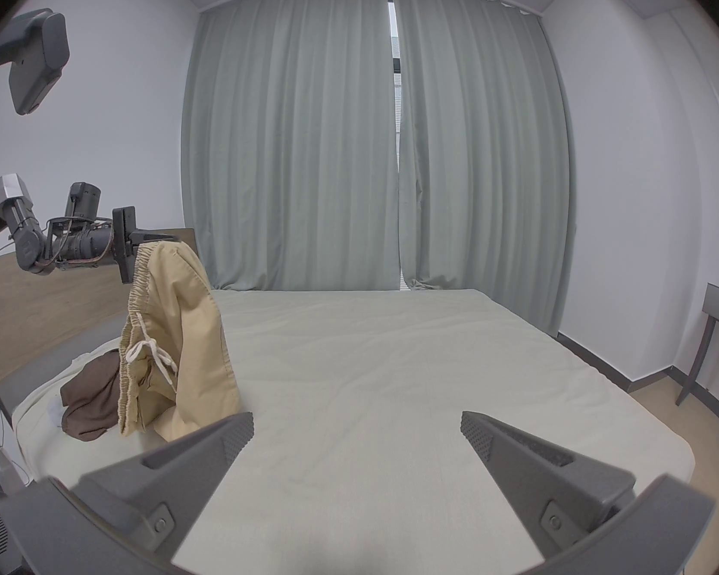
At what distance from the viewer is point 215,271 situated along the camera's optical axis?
146.4 cm

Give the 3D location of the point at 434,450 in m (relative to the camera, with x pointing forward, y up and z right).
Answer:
(0.331, -0.289, 0.136)

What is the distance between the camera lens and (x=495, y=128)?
1158mm

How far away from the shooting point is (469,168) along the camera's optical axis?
1246mm

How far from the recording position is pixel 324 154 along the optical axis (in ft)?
4.14

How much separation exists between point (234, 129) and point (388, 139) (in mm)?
1023

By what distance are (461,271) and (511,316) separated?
525 millimetres

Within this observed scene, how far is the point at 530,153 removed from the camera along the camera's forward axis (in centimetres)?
116.1

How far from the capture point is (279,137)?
1250mm

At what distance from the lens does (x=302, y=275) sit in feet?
4.90

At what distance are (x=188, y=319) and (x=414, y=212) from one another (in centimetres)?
132.1

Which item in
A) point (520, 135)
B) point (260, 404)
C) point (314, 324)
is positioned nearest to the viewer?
point (260, 404)

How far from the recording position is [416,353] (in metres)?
0.68

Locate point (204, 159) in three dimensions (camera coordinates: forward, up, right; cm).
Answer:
(125.6, 91.3, -107.8)

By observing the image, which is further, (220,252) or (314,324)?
(220,252)

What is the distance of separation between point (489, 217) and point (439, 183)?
403 mm

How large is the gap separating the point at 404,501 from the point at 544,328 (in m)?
1.84

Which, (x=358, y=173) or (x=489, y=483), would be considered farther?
(x=358, y=173)

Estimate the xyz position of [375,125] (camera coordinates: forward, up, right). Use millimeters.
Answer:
(1225, 1005, 99)

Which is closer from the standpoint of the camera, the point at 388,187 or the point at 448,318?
the point at 448,318

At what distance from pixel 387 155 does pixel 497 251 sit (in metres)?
0.95

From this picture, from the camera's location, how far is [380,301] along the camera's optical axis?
4.028 feet

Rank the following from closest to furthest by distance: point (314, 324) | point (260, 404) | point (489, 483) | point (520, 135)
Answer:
point (489, 483)
point (260, 404)
point (314, 324)
point (520, 135)
